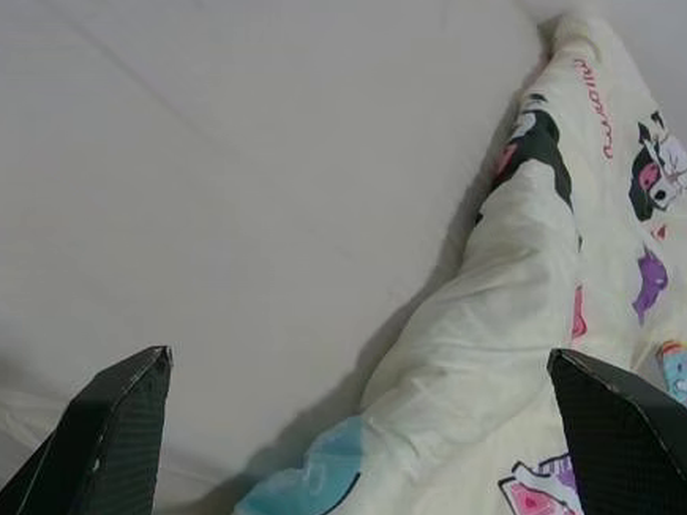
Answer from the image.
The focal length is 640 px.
Estimate depth: the surface at (213, 395).
Answer: 13.0 in
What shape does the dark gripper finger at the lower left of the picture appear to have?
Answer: It looks like a slanted wedge that narrows toward its upper end.
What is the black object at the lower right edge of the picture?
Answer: It is one of the gripper's fingers.
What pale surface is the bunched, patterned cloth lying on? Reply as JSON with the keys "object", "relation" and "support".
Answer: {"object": "patterned cloth", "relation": "on", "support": "plain whitish surface"}
how much deeper in the frame is the cartoon-print duvet at (548, 433) than the surface at (176, 193)
Answer: 3.8 in
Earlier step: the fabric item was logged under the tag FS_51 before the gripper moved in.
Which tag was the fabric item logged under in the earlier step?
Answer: Tag FS_51
